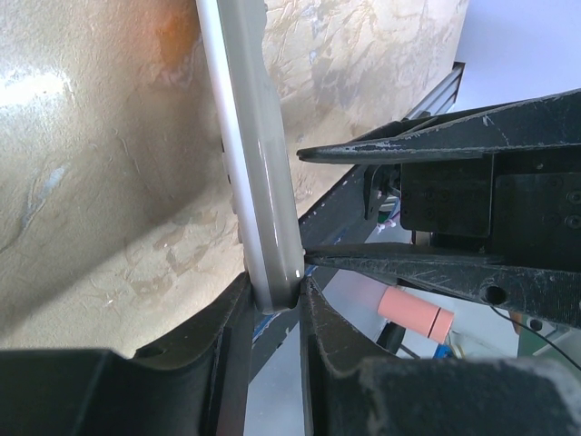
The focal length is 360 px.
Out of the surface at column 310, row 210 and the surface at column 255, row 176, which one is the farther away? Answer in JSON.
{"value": "surface at column 310, row 210"}

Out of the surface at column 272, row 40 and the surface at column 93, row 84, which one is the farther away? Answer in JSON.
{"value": "surface at column 272, row 40"}

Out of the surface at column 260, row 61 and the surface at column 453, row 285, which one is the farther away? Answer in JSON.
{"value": "surface at column 453, row 285"}

